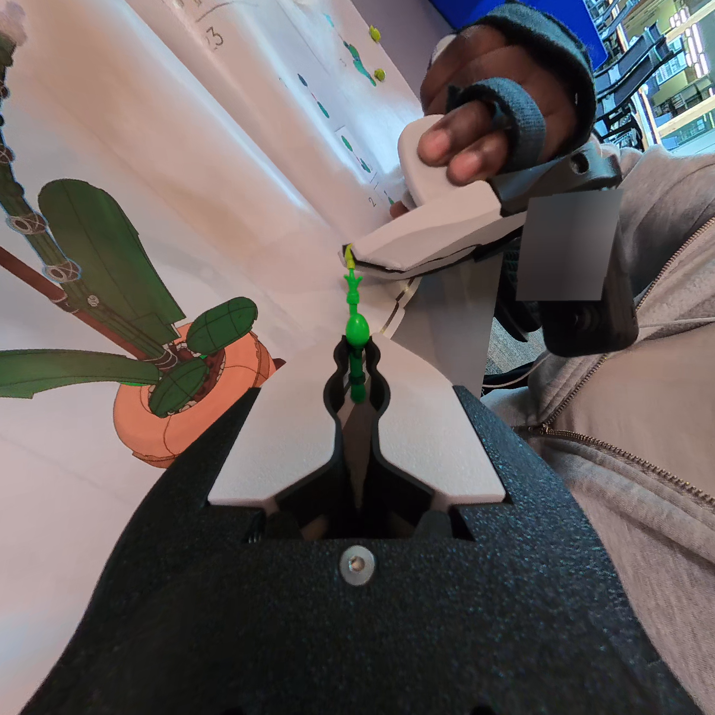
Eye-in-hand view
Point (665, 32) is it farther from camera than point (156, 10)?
yes

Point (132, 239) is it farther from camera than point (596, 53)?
no

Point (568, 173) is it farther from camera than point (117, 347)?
yes

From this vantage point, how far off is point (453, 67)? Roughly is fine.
~14 centimetres

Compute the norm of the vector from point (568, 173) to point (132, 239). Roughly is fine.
~16 centimetres

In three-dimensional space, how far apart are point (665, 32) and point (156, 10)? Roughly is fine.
~683 centimetres

